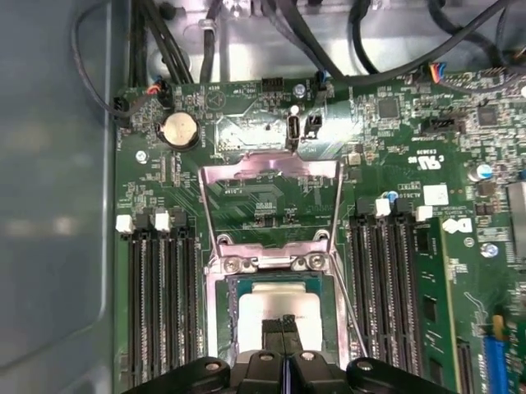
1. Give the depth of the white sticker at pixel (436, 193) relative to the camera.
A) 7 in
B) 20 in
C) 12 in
A
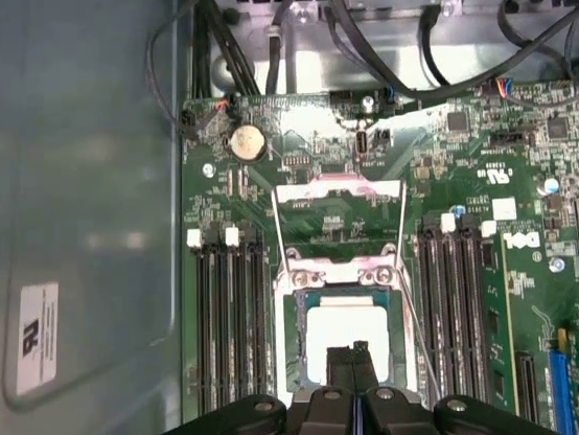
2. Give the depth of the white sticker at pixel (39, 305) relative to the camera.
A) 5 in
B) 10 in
A
